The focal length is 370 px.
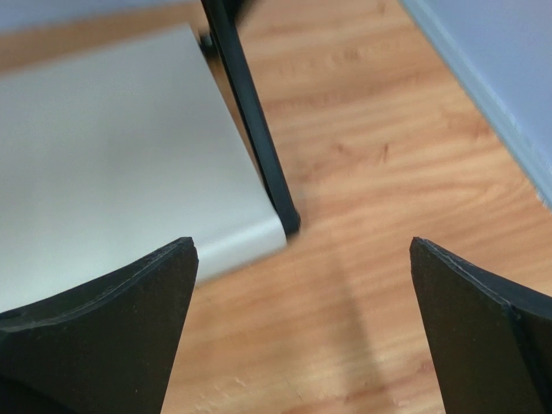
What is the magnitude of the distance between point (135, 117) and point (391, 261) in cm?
23.8

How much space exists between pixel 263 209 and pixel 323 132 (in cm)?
10.8

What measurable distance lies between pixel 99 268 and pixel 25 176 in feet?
0.35

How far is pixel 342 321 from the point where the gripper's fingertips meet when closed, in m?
0.12

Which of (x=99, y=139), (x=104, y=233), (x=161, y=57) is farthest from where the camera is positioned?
(x=161, y=57)

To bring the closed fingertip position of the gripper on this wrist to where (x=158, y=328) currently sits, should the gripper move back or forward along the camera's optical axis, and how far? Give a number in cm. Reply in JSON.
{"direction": "back", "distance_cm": 3.3}

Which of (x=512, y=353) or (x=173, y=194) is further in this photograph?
(x=173, y=194)

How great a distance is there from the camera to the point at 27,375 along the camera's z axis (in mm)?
65

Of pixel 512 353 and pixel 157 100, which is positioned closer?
pixel 512 353

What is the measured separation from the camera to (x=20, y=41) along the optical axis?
1.383 ft

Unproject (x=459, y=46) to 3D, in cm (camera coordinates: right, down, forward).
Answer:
(22.5, -19.7, 43.3)

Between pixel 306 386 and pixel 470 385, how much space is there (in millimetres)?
155

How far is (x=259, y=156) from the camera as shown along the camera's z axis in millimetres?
254

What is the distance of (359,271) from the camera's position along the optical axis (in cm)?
26.6

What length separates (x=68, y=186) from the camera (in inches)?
11.38

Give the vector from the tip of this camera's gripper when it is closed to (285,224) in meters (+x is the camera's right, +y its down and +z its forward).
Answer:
(-0.004, -0.004, 0.115)

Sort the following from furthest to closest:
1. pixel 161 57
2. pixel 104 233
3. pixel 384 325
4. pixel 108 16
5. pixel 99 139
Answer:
pixel 108 16, pixel 161 57, pixel 99 139, pixel 104 233, pixel 384 325

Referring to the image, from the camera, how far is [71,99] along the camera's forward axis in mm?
334

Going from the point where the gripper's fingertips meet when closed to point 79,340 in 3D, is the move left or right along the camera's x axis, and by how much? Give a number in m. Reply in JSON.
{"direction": "left", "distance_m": 0.051}

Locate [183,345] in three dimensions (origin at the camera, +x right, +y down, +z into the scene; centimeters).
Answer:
(-6.0, 9.1, 24.8)

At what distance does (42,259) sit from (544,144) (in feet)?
1.48

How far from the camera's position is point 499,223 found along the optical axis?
0.910ft

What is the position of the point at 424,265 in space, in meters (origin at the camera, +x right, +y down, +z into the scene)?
(0.053, 0.021, 0.129)

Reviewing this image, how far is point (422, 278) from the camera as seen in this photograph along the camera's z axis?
0.13 m

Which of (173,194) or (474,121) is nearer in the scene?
(173,194)

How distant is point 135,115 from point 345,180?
0.604 ft

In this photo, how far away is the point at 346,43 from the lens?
15.33 inches
